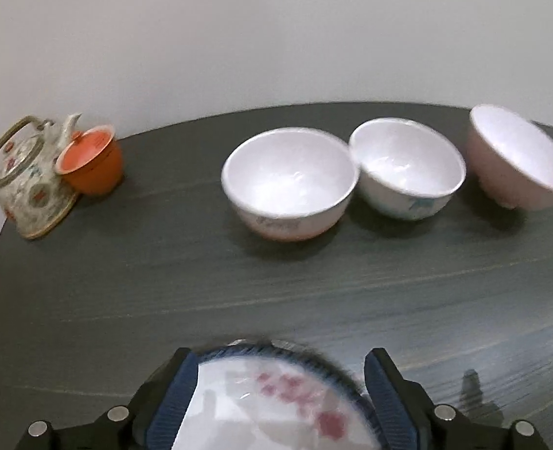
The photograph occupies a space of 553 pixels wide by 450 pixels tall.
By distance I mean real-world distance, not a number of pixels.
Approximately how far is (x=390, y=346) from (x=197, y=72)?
1.327 feet

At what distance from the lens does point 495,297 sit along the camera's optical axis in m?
0.22

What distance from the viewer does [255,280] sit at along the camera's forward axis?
0.25 m

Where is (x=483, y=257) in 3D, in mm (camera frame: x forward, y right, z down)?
(244, 203, 24)

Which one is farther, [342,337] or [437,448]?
[342,337]

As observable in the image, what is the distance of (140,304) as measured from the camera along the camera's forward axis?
0.812 ft

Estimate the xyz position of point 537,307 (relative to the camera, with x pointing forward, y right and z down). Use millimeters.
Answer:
(203, 257, 68)

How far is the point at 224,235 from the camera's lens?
0.28 m

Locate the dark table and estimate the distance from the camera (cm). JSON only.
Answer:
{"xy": [331, 285], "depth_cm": 24.3}

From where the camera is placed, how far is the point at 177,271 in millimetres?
265

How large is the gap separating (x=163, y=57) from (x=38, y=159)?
211 mm

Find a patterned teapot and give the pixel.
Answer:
(29, 177)

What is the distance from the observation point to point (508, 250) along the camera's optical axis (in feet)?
0.81

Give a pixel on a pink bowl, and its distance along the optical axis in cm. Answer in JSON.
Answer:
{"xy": [521, 158], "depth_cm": 29.0}

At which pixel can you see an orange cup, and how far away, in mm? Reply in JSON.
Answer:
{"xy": [89, 160], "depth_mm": 288}

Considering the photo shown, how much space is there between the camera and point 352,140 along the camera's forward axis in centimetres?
26.4

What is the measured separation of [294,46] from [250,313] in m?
0.35

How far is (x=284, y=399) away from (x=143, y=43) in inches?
17.29

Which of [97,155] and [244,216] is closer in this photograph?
[244,216]

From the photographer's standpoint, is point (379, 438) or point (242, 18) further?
point (242, 18)

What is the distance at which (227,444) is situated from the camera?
0.518ft
